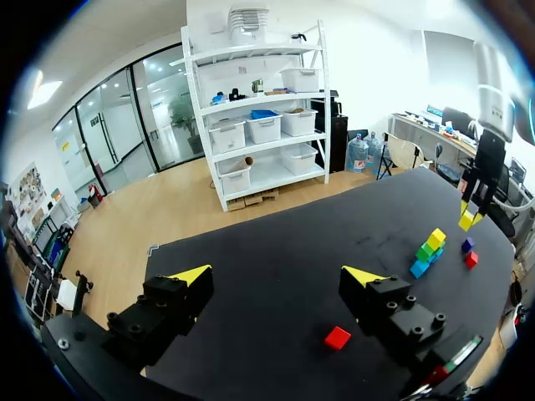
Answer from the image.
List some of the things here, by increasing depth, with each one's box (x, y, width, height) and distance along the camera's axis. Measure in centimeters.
red cube: [324, 327, 27, 23], 19.6 cm
white plastic bin: [280, 68, 40, 25], 116.9 cm
white metal shelf: [201, 92, 124, 23], 123.8 cm
beige chair: [376, 132, 56, 48], 126.8 cm
white plastic bin: [209, 119, 37, 35], 129.3 cm
white plastic bin: [246, 114, 37, 30], 135.8 cm
white plastic bin: [282, 109, 36, 27], 144.0 cm
white metal shelf: [212, 132, 114, 30], 144.7 cm
white plastic bin: [217, 157, 34, 38], 152.9 cm
white plastic bin: [281, 144, 37, 31], 162.8 cm
white metal shelf: [224, 160, 101, 41], 176.8 cm
large water bottle: [346, 134, 23, 38], 185.2 cm

